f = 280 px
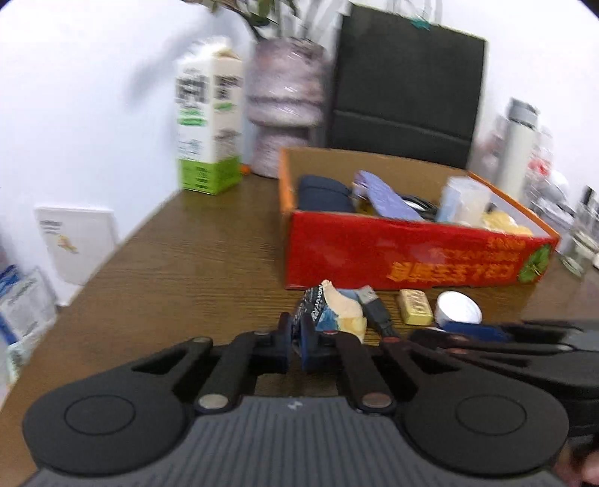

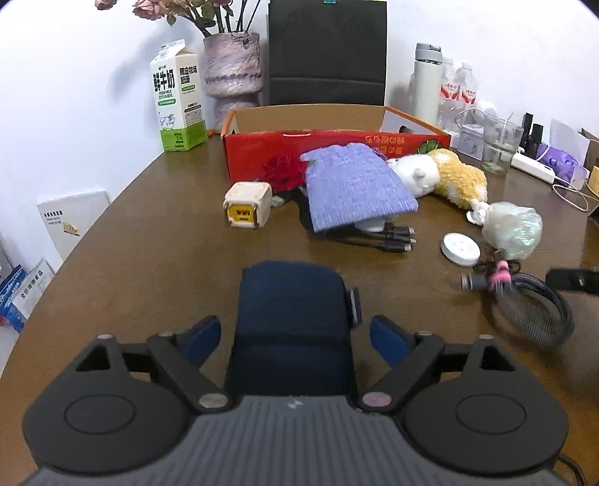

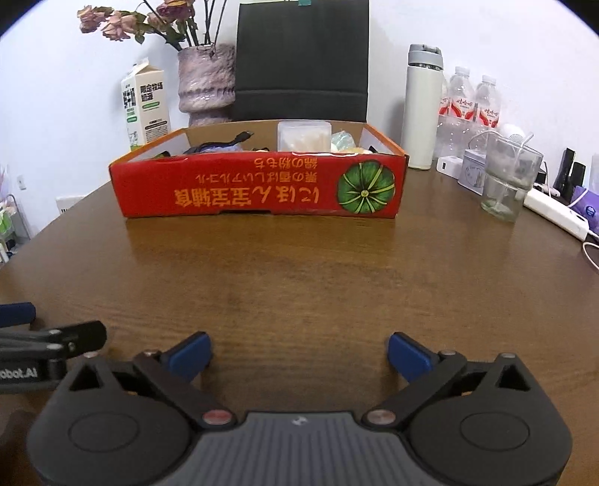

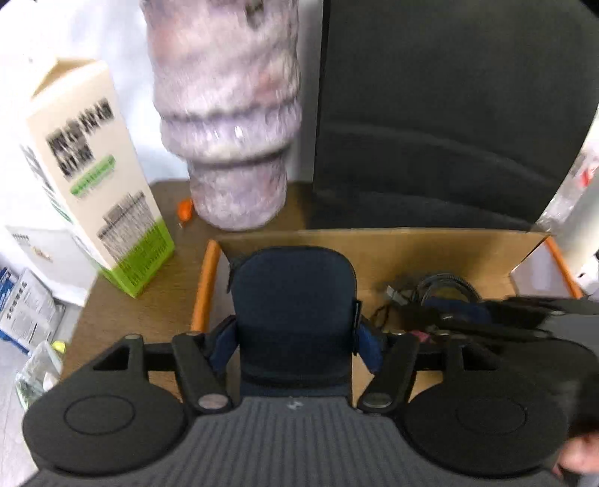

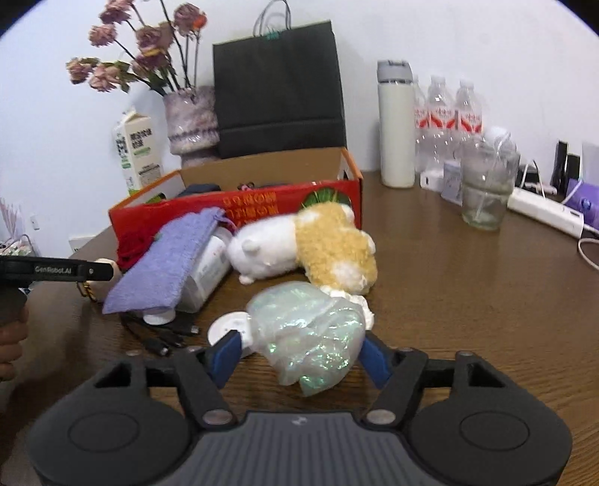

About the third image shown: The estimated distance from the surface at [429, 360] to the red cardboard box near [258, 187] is 8.6 inches.
